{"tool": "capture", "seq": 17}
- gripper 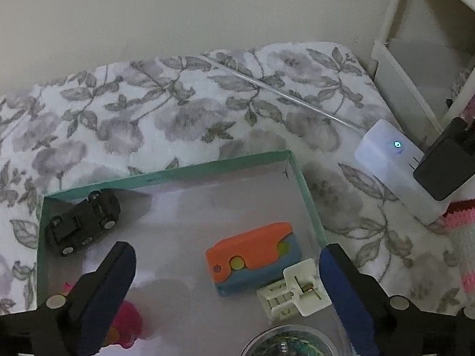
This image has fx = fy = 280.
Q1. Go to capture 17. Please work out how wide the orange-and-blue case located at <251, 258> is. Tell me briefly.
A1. 0.042 m or so.

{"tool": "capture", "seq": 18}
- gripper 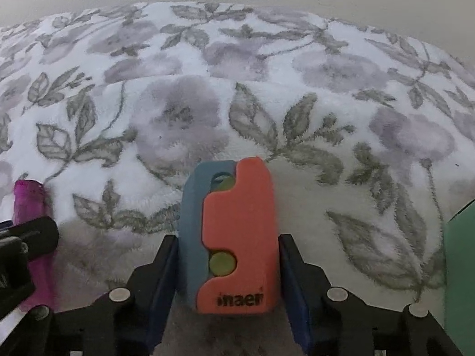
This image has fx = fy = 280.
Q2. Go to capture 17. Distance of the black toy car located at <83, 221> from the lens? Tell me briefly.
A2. Close to 0.205 m.

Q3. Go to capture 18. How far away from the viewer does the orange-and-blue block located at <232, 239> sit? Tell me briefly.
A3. Maybe 0.105 m.

